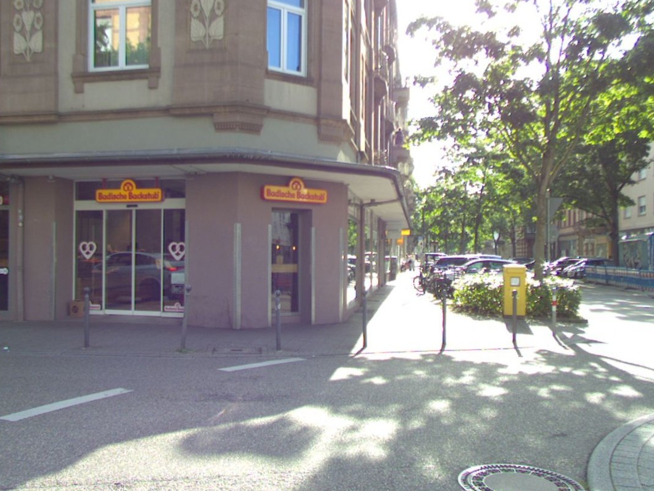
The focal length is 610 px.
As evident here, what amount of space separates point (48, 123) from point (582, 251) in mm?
68686

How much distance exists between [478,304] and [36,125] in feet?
38.5

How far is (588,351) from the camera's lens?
10546 mm

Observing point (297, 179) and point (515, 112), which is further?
point (515, 112)

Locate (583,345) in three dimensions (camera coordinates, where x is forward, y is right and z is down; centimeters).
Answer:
(1124, 458, 175)

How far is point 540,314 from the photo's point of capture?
15890 millimetres

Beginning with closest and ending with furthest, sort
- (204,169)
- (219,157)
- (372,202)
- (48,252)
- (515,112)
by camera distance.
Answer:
1. (219,157)
2. (204,169)
3. (48,252)
4. (515,112)
5. (372,202)

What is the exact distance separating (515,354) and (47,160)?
876 cm

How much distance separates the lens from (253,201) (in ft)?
38.5

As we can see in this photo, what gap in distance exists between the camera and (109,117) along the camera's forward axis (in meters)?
12.1

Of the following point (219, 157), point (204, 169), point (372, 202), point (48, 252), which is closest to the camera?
point (219, 157)

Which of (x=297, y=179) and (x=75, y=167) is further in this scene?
(x=297, y=179)

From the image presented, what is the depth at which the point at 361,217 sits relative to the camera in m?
17.0

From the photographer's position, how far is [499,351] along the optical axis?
10.2m

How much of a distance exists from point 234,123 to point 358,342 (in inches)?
184

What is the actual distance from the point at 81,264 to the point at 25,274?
114cm

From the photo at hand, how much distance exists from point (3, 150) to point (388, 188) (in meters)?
8.51

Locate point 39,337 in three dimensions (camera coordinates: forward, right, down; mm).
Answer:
(10263, -5034, 1568)

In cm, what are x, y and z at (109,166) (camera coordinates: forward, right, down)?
(1083, -398, -141)

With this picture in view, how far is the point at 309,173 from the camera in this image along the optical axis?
458 inches

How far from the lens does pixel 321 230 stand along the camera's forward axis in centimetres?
1273

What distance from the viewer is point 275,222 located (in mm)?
11776
